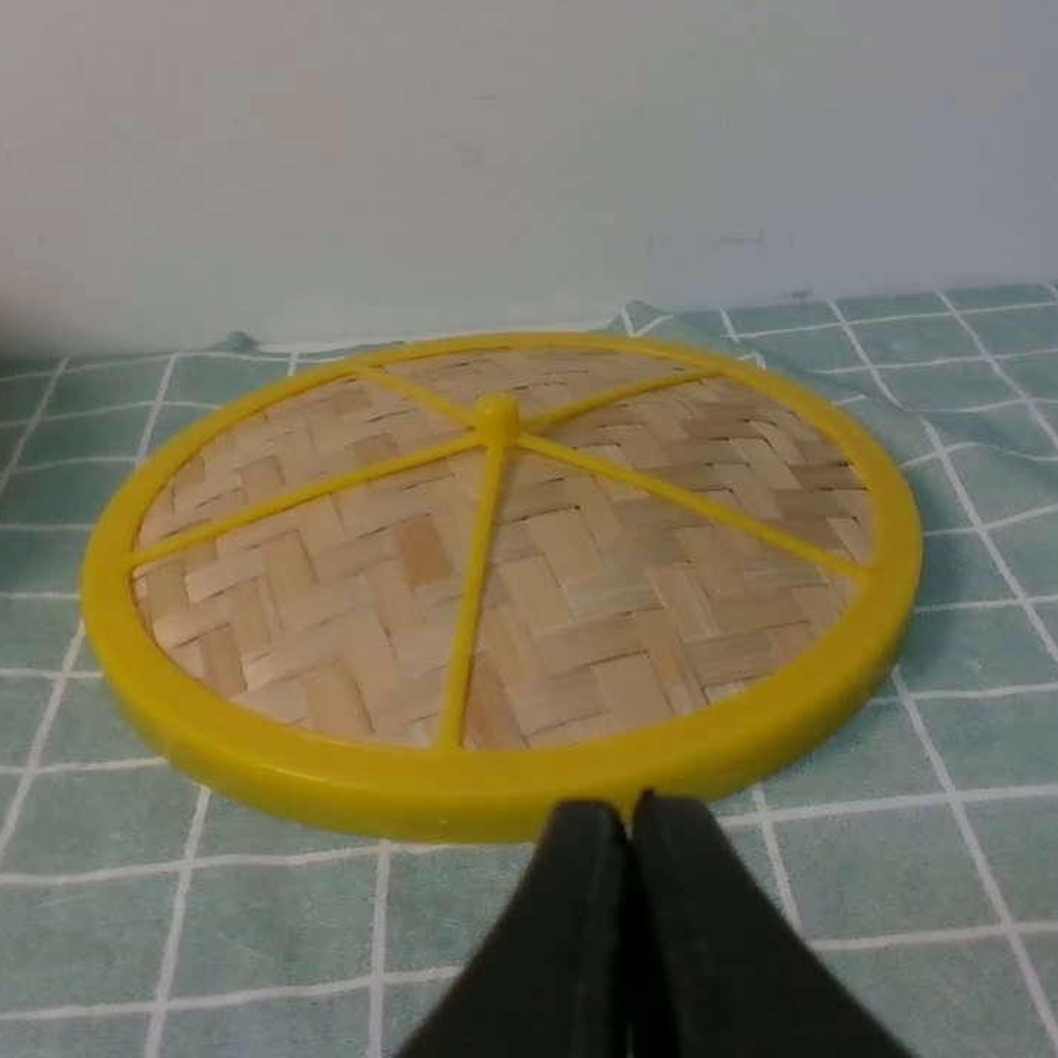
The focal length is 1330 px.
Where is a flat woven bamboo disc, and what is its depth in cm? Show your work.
Pixel: (497, 587)
Edges: (84, 616), (920, 562)
Apparent size = sqrt((920 - 84)^2 + (616 - 562)^2) = 838 px
True size ≈ 22.7 cm
Distance from the camera = focal length * true size / apparent size = 1330 * 22.7 / 838 = 36.0 cm
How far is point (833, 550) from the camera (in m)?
0.37
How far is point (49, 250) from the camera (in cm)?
51.0
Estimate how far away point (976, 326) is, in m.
0.53
